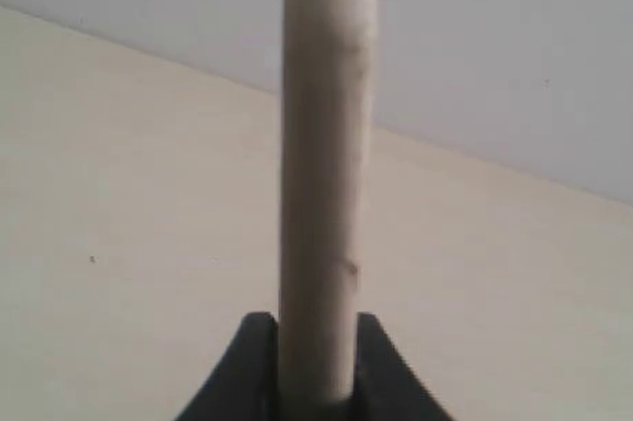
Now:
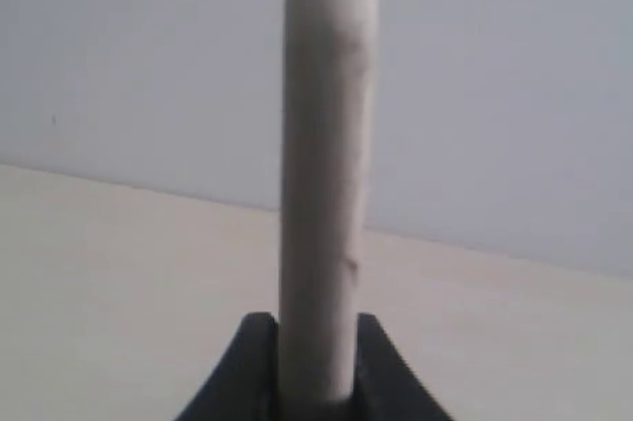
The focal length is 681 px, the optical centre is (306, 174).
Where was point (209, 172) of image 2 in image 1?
[90, 7]
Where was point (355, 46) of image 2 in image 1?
moved
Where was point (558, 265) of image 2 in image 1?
[463, 163]
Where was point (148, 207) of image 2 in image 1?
[16, 34]
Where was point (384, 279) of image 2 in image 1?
[267, 139]
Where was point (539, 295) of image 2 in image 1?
[434, 182]
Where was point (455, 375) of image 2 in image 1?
hidden
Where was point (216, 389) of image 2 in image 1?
on the gripper
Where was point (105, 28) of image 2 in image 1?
out of view
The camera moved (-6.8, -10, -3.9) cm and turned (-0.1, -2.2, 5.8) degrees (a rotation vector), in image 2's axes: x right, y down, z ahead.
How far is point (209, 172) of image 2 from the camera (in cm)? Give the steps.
Match in image 1: (90, 7)
Lens distortion: small
With the camera's turn undone = (90, 7) rotated by (0.1, 2.2, -5.8) degrees = (103, 29)
Parallax in y = 29 - 172 = -143 px
Pixels from centre = 29 - 174 = -145 px
Depth = (focal length * move down - pixels from centre * move ahead) / parallax = (681 * (-10) - (-145) * (-3.9)) / (-143) = (-6810 - 565.5) / (-143) = -7375.5 / (-143) = 51.6 cm
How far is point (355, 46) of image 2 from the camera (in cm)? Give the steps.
Match in image 1: it moved, so can't triangulate
Depth ≈ 7.6 cm
